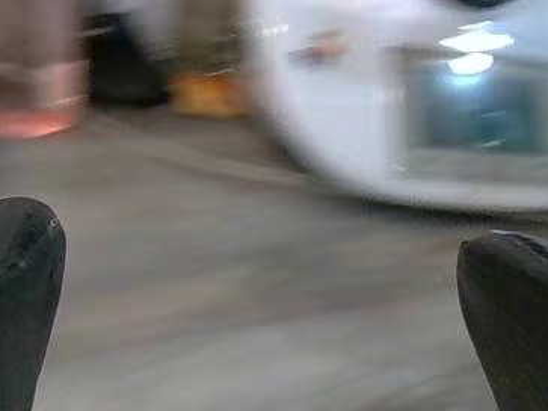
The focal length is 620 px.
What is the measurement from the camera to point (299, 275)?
12.33 inches

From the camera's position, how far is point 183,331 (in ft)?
0.85

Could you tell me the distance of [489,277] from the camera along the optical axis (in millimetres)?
95

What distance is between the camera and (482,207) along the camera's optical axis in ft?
1.27

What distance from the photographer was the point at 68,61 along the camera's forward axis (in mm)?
419

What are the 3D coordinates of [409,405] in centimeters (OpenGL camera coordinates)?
(5.3, -7.8, -24.4)

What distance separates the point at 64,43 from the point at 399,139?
0.23m

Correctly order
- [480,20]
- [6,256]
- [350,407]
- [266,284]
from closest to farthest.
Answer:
[6,256] → [350,407] → [266,284] → [480,20]

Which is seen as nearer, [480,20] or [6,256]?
[6,256]

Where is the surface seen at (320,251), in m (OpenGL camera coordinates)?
(0.025, -0.025, -0.340)

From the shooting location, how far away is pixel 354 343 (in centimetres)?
27.2

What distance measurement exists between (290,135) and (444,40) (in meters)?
0.12

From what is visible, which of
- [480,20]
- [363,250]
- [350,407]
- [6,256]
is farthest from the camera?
[480,20]

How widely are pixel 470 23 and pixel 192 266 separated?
0.822 feet

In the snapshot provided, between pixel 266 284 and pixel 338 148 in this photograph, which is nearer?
pixel 266 284

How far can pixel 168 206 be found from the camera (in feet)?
1.17

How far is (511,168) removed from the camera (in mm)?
393

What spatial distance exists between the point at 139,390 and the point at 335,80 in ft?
0.74

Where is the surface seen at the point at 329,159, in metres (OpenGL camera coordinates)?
(0.032, 0.027, -0.364)

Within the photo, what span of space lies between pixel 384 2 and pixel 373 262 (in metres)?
0.17

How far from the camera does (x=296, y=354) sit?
0.851ft

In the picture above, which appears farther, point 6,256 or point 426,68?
point 426,68

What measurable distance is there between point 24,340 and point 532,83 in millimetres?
400
